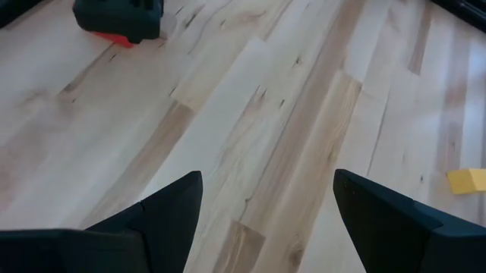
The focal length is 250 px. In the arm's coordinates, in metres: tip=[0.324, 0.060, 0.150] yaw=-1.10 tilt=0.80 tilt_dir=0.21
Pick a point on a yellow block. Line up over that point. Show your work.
Yellow block: pixel (468, 178)
Spot straight below the gripper: (216, 218)
Offset right in the picture ~ 0.320 m
Offset up in the picture ~ 0.055 m
Picture right, in the arm's axes = (cos(yaw), sin(yaw)) = (cos(-1.10), sin(-1.10)) = (0.454, -0.891)
Picture up, in the arm's axes = (-sin(yaw), cos(yaw)) = (0.891, 0.454)
Move = offset right * picture right + offset up * picture up = 0.320 * (0.454, -0.891) + 0.055 * (0.891, 0.454) = (0.194, -0.260) m
New position = tip + move = (0.324, 0.060) + (0.194, -0.260) = (0.518, -0.200) m
Length of the move = sqrt(0.194**2 + (-0.260)**2) = 0.324 m
Already lined up (within 0.02 m)? 0.324 >= 0.02, so no
